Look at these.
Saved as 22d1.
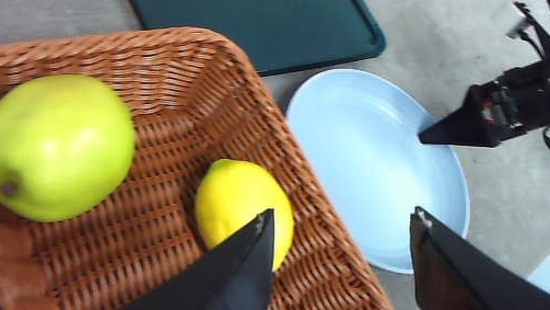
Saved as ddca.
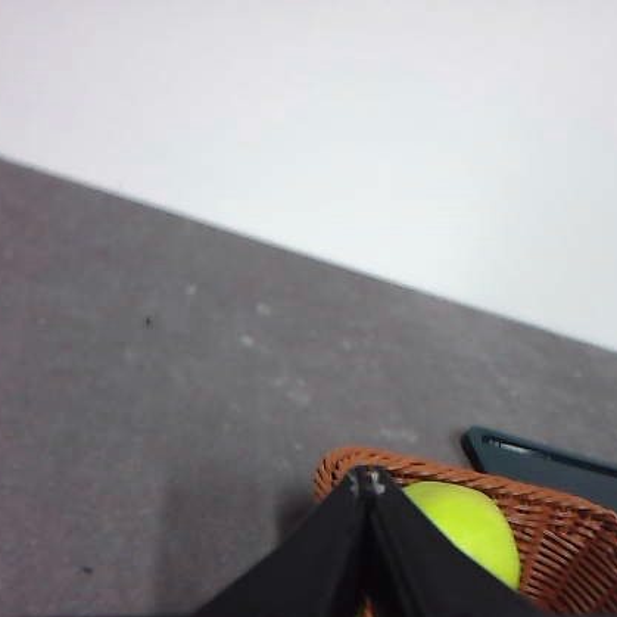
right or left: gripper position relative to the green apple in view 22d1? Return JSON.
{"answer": "right"}
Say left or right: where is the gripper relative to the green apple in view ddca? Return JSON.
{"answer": "left"}
